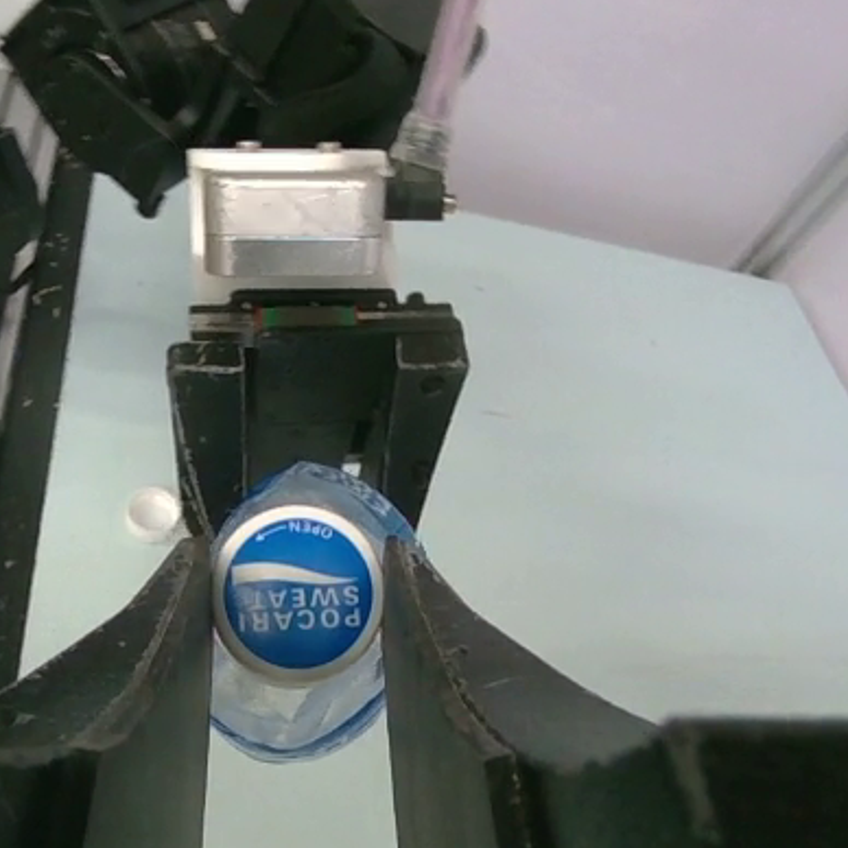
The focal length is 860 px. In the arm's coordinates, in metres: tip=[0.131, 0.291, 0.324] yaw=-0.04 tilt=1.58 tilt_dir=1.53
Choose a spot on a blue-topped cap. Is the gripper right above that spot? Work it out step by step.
Blue-topped cap: at (300, 584)
Spot straight below the gripper: (300, 555)
Gap right in the picture ~ -0.003 m
Gap up in the picture ~ -0.012 m
Picture right, in the arm's axes = (cos(yaw), sin(yaw)) = (cos(-0.04), sin(-0.04)) = (0.999, -0.040)
Picture up, in the arm's axes = (-sin(yaw), cos(yaw)) = (0.040, 0.999)
Move = gap right * picture right + gap up * picture up = -0.003 * (0.999, -0.040) + (-0.012) * (0.040, 0.999) = (-0.003, -0.012) m
Target = tip + move = (0.131, 0.291) + (-0.003, -0.012) = (0.128, 0.279) m
Length of the move = sqrt((-0.003)**2 + (-0.012)**2) = 0.012 m
Lined up (within 0.02 m)? 0.012 < 0.02, so yes
